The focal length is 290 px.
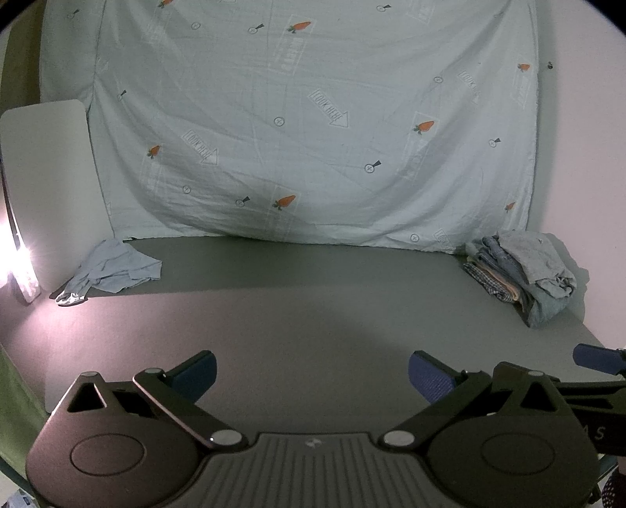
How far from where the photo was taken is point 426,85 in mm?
766

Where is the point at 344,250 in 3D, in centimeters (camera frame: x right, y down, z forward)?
(10.5, -10.8, 99.6)

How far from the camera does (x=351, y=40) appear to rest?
0.70 meters

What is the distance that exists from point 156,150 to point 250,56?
0.45 meters

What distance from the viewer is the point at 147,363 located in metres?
0.49

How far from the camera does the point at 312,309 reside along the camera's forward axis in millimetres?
696

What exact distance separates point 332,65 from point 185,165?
58.1 cm

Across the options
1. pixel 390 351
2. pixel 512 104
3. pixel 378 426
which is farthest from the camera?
pixel 512 104

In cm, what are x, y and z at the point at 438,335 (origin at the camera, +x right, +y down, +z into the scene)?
(28.9, 12.4, 63.4)

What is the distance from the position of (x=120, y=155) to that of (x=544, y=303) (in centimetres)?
149.3

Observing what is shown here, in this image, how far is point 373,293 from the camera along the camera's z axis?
2.557 ft

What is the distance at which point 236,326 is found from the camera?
615 millimetres

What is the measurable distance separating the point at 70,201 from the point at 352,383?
103.7 centimetres

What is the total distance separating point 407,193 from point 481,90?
0.52 meters

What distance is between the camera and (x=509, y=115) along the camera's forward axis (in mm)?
811

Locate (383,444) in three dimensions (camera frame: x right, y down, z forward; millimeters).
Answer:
(16, 38, 60)

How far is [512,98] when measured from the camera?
30.65 inches

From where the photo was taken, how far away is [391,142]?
84.6 cm

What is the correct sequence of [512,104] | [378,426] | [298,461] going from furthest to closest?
[512,104], [378,426], [298,461]

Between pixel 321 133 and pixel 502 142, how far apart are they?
27.74 inches

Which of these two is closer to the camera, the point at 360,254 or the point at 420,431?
the point at 420,431

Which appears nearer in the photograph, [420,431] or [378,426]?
[420,431]

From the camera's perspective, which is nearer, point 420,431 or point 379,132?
point 420,431
